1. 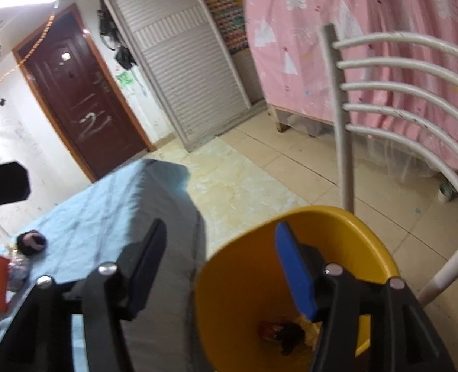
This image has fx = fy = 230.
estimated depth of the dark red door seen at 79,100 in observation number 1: 2.02 m
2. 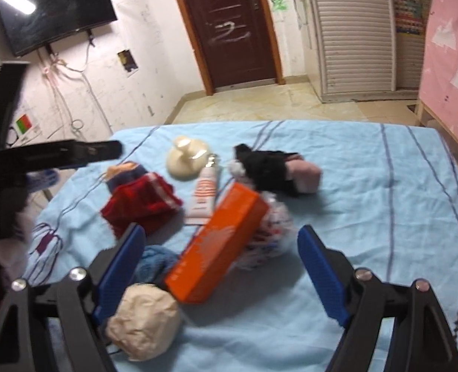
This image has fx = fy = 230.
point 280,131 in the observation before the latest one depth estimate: 1.78 m
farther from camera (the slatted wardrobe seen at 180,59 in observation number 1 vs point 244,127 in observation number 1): Point 244,127 in observation number 1
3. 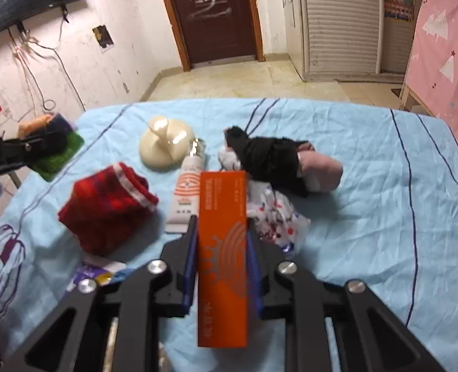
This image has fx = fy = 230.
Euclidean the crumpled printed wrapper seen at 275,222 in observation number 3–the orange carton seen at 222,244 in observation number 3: 0.04 m
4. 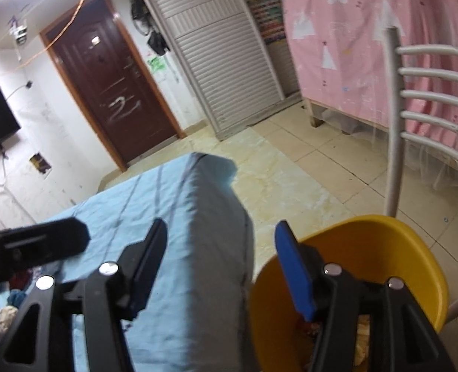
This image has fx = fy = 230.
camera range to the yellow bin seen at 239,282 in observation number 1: 0.33 m
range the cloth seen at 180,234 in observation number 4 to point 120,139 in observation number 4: 2.62 m
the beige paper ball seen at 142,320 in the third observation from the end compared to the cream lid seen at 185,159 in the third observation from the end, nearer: The beige paper ball
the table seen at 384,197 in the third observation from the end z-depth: 0.18 m
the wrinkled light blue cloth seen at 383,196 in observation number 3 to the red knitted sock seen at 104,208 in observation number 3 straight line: 0.21 m
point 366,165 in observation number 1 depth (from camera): 1.14 m
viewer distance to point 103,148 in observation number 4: 2.41 m
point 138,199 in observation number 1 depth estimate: 0.28 m
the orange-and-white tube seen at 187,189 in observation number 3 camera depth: 0.18 m
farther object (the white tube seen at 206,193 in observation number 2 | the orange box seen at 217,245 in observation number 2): The white tube
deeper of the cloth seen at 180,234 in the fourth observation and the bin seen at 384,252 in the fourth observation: The bin
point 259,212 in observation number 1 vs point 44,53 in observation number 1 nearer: Point 259,212 in observation number 1
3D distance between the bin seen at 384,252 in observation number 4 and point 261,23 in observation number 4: 2.13 m
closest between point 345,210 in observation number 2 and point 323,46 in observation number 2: Point 345,210 in observation number 2
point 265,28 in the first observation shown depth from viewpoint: 1.19 m
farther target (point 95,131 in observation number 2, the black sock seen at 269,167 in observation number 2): Point 95,131 in observation number 2
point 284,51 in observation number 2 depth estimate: 2.07 m
